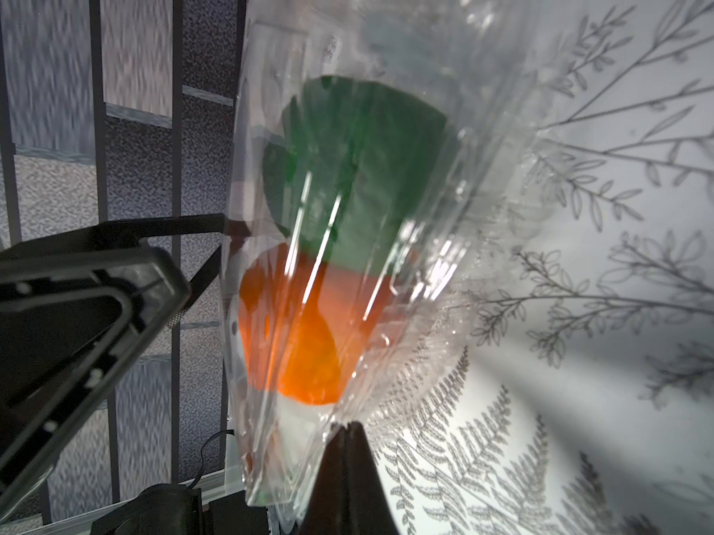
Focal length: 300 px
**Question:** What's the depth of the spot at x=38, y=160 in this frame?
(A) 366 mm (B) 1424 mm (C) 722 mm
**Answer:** (A) 366 mm

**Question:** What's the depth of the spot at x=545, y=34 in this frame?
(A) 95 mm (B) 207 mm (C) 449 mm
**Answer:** (A) 95 mm

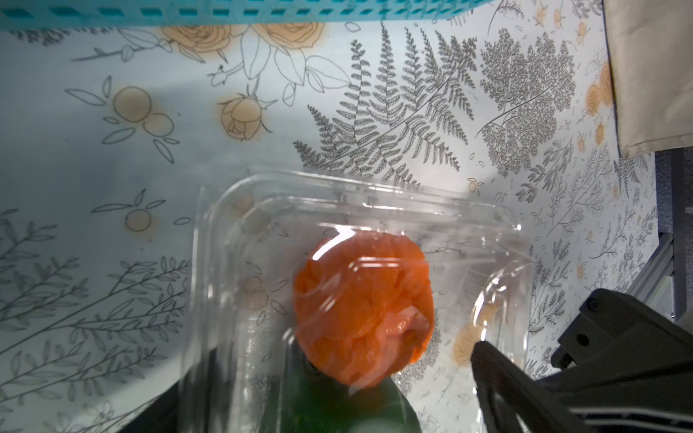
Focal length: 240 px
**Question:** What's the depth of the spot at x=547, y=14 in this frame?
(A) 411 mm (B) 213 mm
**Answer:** (B) 213 mm

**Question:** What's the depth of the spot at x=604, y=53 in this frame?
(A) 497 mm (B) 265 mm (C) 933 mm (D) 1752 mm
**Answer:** (B) 265 mm

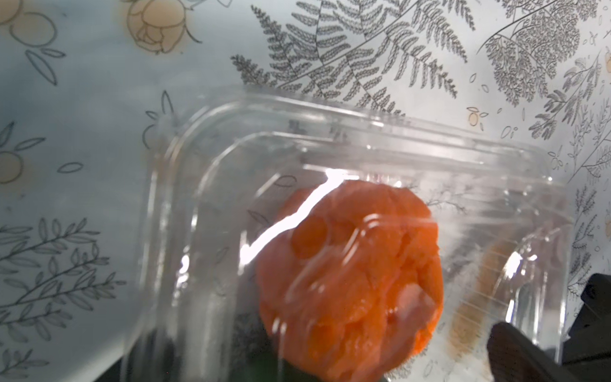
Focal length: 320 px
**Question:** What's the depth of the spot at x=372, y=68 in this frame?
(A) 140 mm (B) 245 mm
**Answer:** (A) 140 mm

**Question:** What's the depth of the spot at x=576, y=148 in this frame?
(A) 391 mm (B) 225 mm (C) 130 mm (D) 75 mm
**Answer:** (B) 225 mm

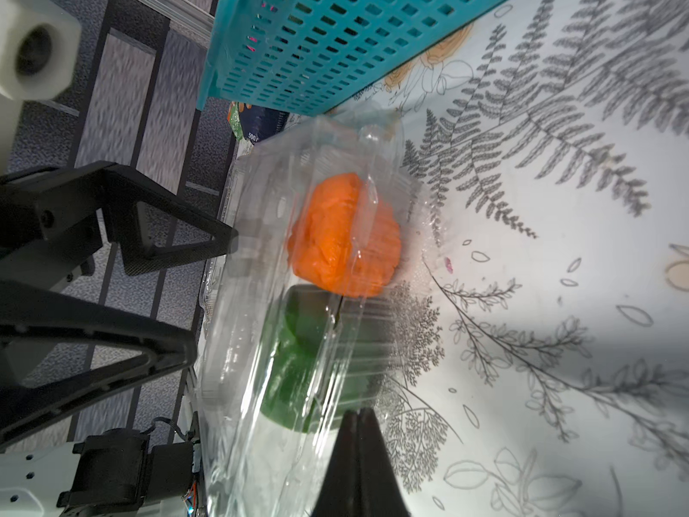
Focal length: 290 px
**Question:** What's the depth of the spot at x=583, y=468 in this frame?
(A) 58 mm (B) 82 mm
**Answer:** (B) 82 mm

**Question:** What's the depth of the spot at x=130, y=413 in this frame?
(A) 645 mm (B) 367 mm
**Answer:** (A) 645 mm

